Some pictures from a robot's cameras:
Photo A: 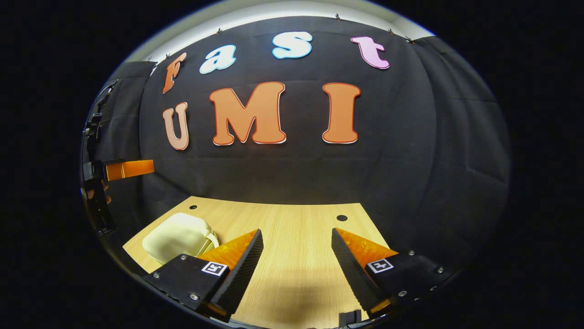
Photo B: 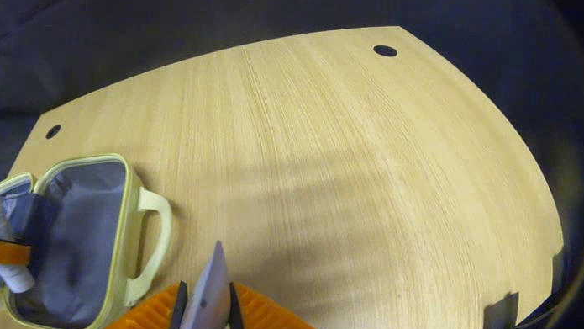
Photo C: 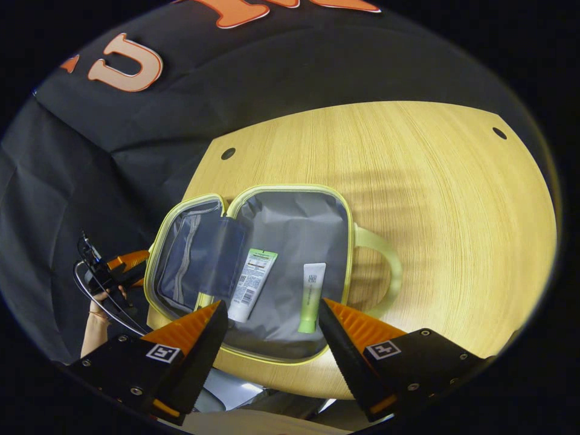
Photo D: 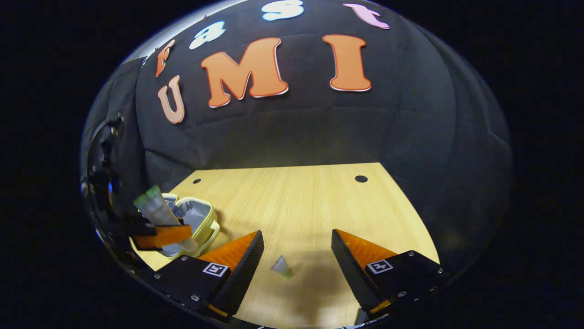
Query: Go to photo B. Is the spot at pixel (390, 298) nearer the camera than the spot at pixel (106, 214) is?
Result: Yes
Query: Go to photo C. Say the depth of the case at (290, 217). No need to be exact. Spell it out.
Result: Thirty-six centimetres
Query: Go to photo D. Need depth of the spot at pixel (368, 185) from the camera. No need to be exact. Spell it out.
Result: Fifty-one centimetres
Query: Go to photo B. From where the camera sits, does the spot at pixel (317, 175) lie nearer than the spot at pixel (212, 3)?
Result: Yes
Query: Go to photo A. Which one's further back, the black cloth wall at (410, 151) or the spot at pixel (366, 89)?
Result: The black cloth wall at (410, 151)
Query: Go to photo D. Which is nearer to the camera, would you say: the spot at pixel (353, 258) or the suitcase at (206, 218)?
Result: The spot at pixel (353, 258)
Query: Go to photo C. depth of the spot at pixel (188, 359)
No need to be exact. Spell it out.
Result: Six centimetres
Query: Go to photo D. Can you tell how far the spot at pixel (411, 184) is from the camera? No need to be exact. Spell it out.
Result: Sixty-one centimetres
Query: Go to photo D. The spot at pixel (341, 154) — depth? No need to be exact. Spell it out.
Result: Sixty-five centimetres
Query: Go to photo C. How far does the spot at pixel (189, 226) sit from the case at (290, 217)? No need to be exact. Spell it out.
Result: Twenty-six centimetres
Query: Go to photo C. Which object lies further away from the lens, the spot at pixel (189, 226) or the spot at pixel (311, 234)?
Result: The spot at pixel (189, 226)
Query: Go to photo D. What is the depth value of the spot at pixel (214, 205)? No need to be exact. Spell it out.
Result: Fifty-one centimetres
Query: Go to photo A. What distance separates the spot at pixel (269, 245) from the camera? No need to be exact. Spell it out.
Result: Forty-seven centimetres
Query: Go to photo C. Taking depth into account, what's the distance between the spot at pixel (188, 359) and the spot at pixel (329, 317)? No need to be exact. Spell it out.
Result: Ten centimetres
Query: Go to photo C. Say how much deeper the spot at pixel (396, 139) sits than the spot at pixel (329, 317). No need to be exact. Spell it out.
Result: Twenty-five centimetres
